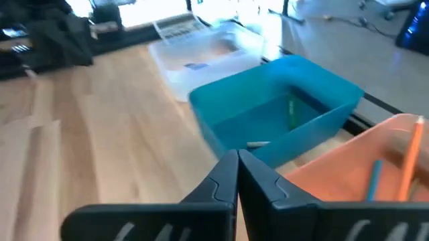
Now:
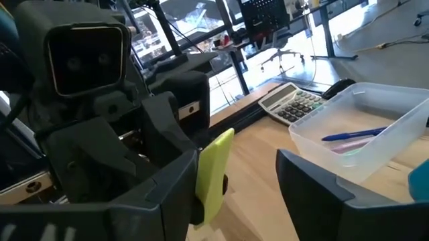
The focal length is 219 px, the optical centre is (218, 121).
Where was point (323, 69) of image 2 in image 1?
[274, 26]
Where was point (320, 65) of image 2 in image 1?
[272, 20]
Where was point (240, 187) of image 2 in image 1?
[98, 92]
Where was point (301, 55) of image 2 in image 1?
[259, 6]
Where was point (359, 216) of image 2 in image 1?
on the gripper
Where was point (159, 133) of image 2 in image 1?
moved
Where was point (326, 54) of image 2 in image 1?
[281, 11]
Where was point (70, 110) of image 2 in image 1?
out of view
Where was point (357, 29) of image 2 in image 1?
out of view
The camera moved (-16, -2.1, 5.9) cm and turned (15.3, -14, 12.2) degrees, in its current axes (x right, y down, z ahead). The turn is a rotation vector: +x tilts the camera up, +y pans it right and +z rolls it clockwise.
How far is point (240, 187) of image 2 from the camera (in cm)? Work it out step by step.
In image 1: (98, 92)
Lens distortion: small
Without the rotation = (98, 92) rotated by (-15.3, 14, -12.2) degrees = (162, 169)
Parallax in x = 162 - 240 = -78 px
Pixels from centre = 162 - 218 = -56 px
Depth = (focal length * move right - pixels from centre * move ahead) / parallax = (219 * (-16) - (-56) * 5.9) / (-78) = (-3504 - (-330.4)) / (-78) = -3173.6 / (-78) = 40.7 cm
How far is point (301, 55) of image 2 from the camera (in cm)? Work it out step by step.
In image 1: (259, 6)
Lens distortion: small
Without the rotation = (259, 6) rotated by (-15.3, 14, -12.2) degrees = (292, 57)
Parallax in x = 292 - 301 = -9 px, too small to triangulate
Depth: about 342.2 cm
